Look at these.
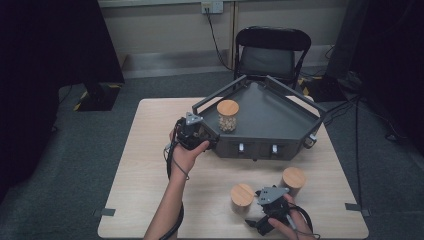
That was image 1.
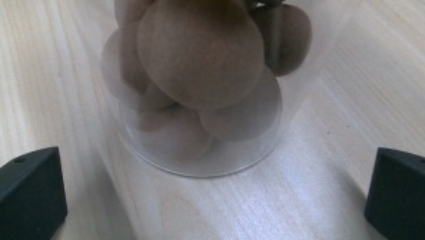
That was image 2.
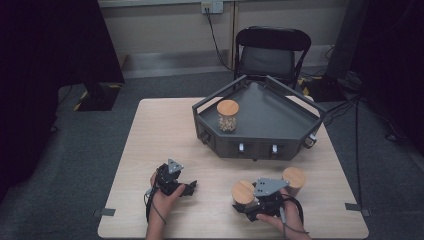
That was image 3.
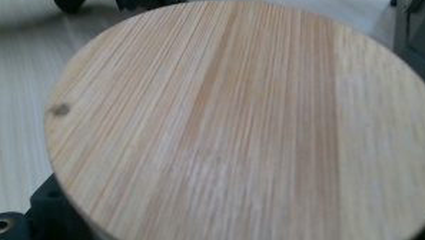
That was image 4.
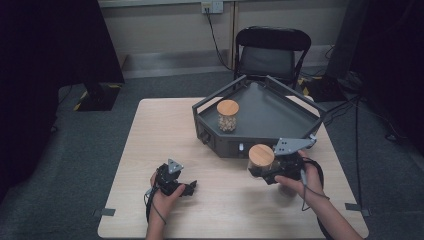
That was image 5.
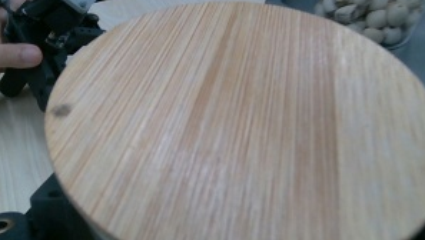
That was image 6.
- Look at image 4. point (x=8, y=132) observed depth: 17 cm.
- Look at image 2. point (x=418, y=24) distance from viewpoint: 20 cm.
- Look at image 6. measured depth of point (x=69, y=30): 27 cm.
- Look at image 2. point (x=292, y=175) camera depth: 14 cm.
